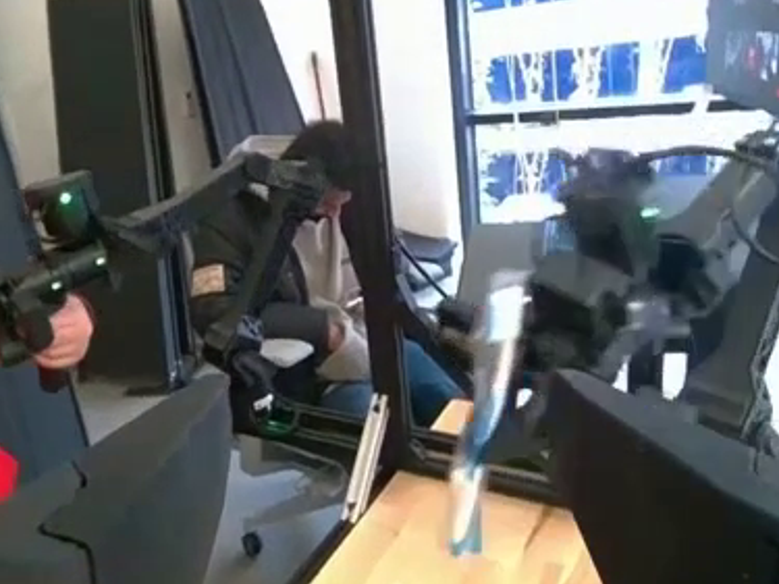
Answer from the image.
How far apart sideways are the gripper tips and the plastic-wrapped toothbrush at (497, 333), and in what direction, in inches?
3.5 in right.
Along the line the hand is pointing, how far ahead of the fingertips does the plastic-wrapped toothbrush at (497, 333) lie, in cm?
Approximately 28.5 cm.
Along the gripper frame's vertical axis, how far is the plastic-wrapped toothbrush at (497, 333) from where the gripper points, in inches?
4.9 in down.
